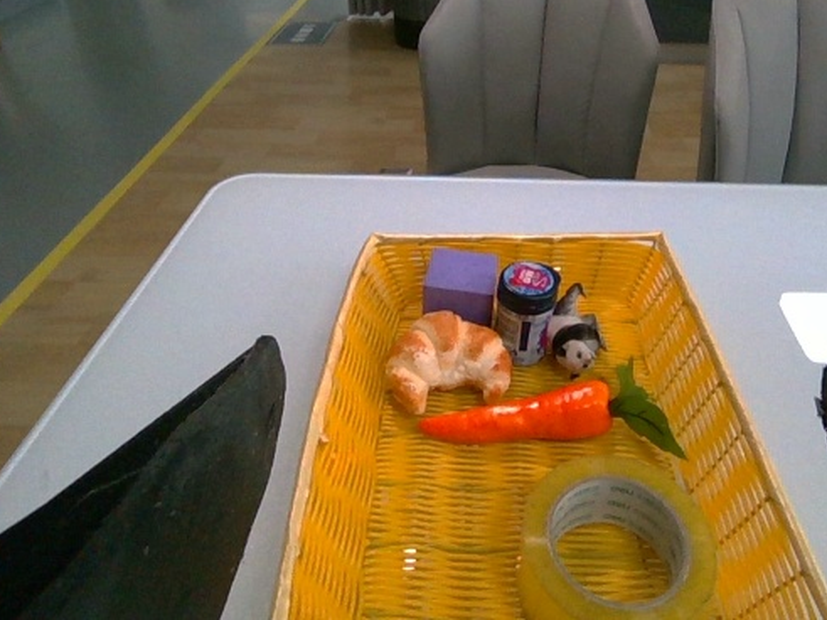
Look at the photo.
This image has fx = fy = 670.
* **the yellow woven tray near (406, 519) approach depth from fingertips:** 20 cm
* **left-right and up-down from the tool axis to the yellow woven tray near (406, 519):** 6 cm to the left; 31 cm down
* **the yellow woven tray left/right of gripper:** left
